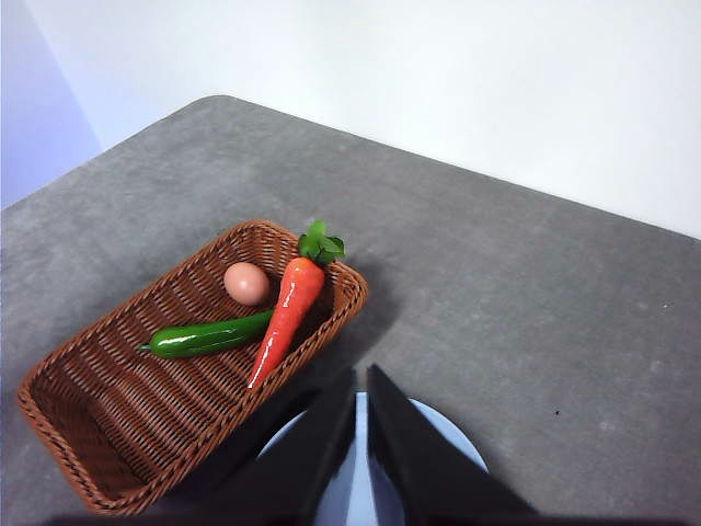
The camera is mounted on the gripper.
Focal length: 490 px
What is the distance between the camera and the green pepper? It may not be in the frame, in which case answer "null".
48.6 centimeters
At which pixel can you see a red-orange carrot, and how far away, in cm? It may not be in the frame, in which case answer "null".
(287, 313), 47.1 centimeters
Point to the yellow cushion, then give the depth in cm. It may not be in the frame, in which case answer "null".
null
